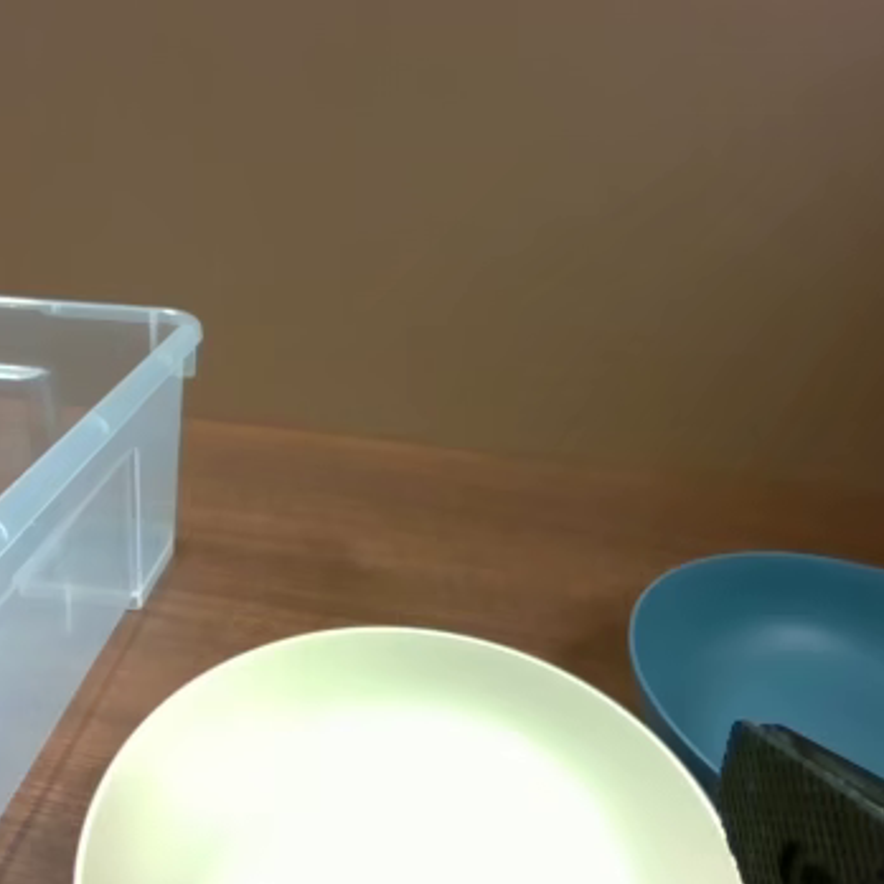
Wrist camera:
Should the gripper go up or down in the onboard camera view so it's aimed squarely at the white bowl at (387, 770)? down
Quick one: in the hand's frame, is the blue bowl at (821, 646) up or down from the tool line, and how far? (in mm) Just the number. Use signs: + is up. -186
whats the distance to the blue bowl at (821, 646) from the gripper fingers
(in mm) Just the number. 398
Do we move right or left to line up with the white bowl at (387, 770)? right
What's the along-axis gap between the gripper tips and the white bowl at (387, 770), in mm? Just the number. 177
